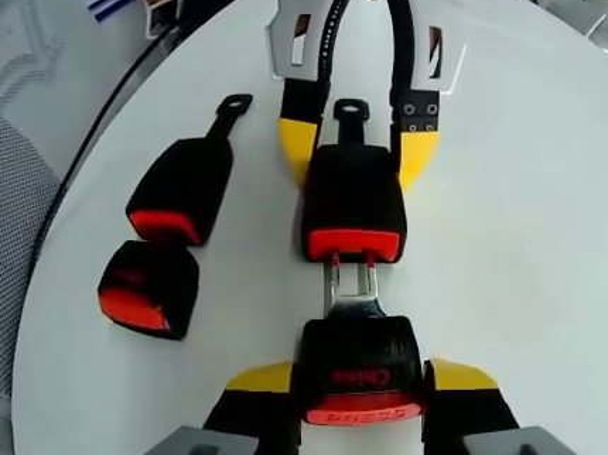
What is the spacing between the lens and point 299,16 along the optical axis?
0.12m

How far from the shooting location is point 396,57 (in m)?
0.13

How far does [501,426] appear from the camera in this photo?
0.05m

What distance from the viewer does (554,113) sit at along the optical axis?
242mm

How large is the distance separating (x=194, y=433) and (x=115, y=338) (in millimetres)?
115

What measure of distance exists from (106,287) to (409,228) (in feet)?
0.56

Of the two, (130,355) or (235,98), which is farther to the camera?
(235,98)

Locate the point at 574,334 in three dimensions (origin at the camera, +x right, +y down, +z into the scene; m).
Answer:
(0.160, 0.064, 0.117)

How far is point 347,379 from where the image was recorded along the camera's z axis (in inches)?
4.09

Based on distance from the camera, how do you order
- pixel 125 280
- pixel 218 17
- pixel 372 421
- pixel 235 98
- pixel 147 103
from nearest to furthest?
pixel 372 421 < pixel 125 280 < pixel 235 98 < pixel 147 103 < pixel 218 17

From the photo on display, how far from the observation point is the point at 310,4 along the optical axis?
11.5cm

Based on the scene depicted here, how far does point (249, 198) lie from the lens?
18.8 centimetres

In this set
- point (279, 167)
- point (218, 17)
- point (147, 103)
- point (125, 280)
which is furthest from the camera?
point (218, 17)

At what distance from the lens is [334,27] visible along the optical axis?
0.13 metres

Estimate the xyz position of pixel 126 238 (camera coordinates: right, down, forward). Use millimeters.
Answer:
(-122, 6, 180)

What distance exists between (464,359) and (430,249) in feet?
0.21

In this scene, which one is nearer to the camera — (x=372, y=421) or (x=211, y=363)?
(x=372, y=421)

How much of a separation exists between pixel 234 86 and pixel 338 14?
0.586 ft

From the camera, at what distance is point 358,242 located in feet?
0.46

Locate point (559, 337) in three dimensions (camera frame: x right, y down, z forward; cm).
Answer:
(14.5, 6.4, 11.8)

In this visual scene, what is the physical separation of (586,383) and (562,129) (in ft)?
0.89

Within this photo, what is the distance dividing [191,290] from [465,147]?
0.710 ft

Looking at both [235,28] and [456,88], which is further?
[235,28]
